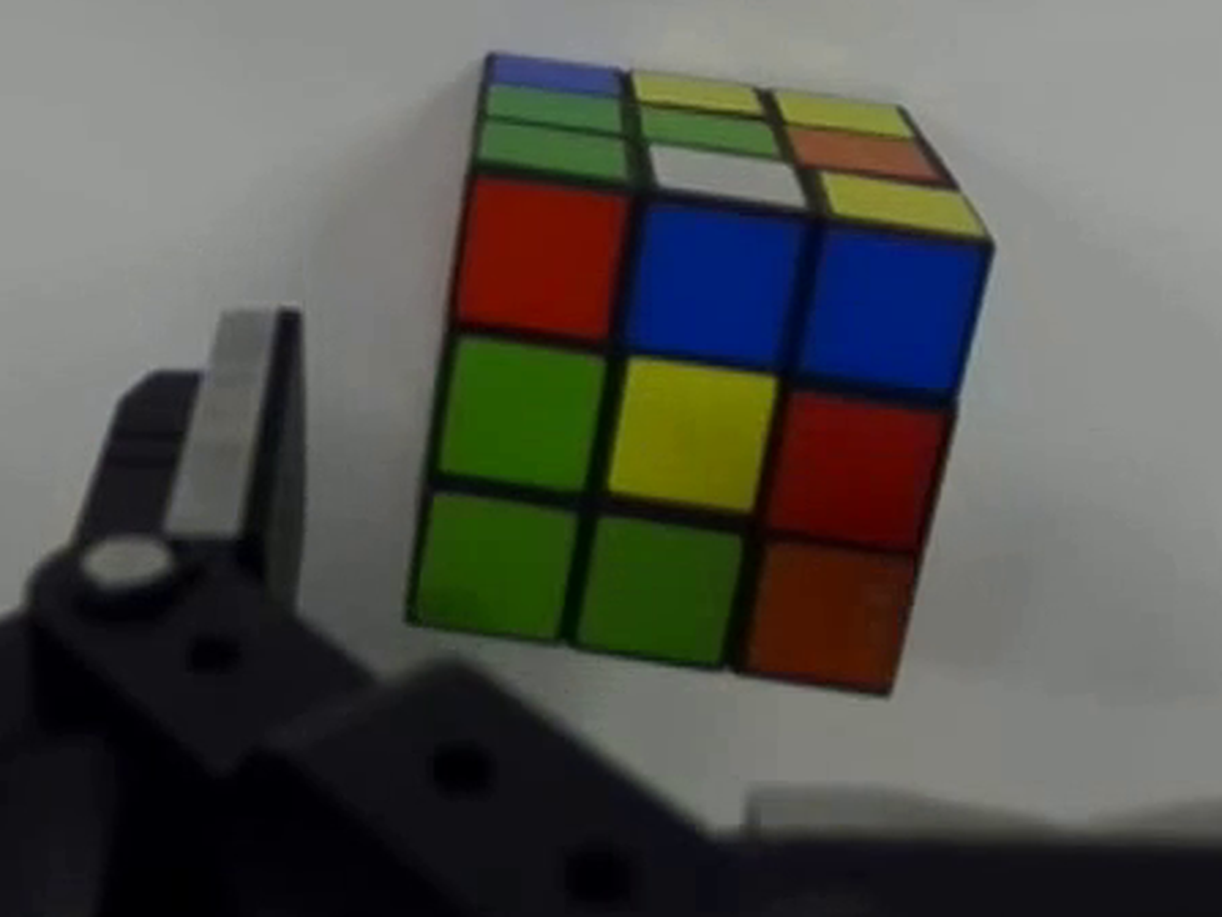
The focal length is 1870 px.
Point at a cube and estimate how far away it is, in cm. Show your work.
Location: (718, 282)
Edge pixels: (446, 333), (956, 408)
Apparent size = √((956 − 446)² + (408 − 333)²) = 515 px
True size ≈ 5.3 cm
Distance = focal length × true size ÷ apparent size = 1870 × 5.3 ÷ 515 = 19.2 cm
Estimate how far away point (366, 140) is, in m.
0.24
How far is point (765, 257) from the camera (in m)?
0.19
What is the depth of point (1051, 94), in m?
0.24
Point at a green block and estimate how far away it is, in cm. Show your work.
Location: (658, 604)
Edge pixels: (587, 580), (732, 601)
Apparent size = √((732 − 587)² + (601 − 580)²) = 147 px
True size ≈ 1.6 cm
Distance = focal length × true size ÷ apparent size = 1870 × 1.6 ÷ 147 = 20.4 cm
